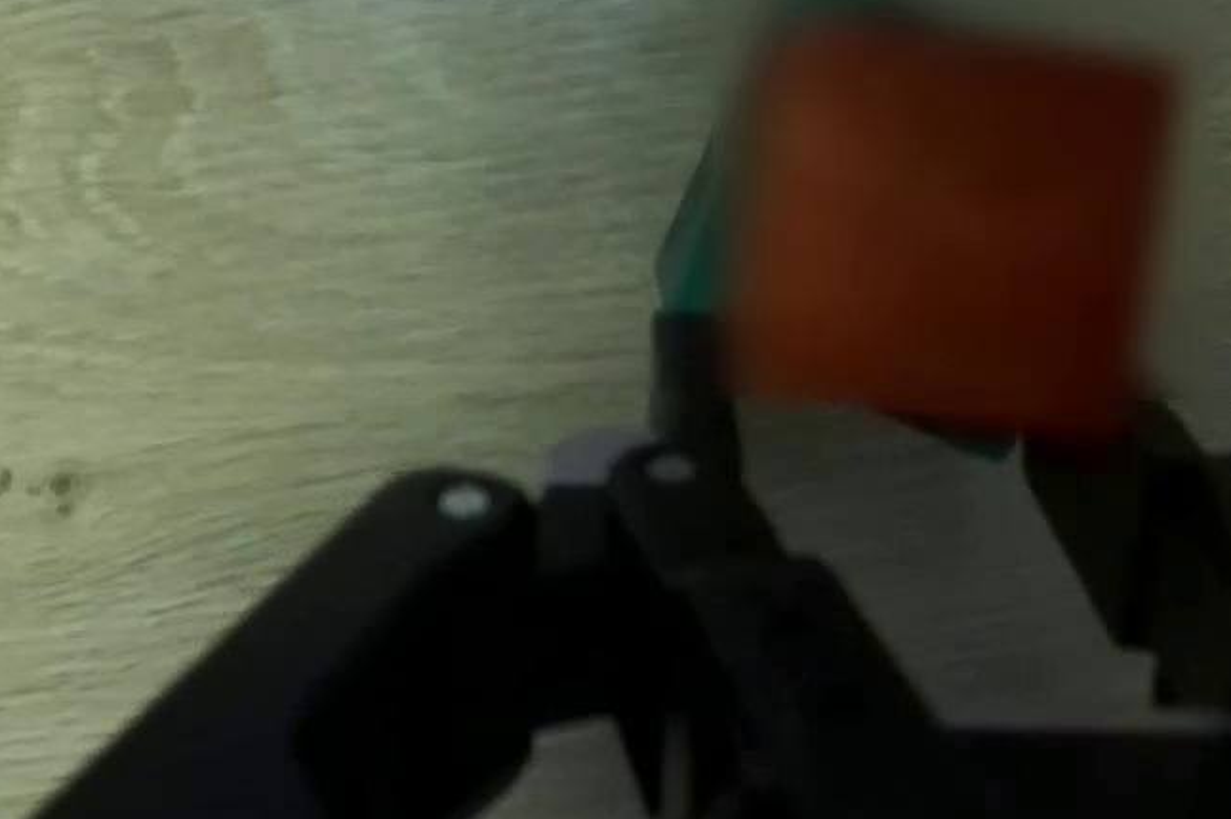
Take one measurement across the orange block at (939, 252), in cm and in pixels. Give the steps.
Actual span: about 4.2 cm
Edges: (917, 419), (970, 32)
Span in the image = sqrt((970 - 917)^2 + (419 - 32)^2) = 391 px
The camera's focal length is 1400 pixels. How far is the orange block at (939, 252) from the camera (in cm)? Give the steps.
Distance from the camera = focal length * actual span / span in the image = 1400 * 4.2 / 391 = 15.0 cm
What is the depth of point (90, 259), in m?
0.23
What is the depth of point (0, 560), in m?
0.24
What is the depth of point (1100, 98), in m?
0.15
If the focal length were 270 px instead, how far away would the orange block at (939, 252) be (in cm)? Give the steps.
Distance from the camera = focal length * actual span / span in the image = 270 * 4.2 / 391 = 2.9 cm
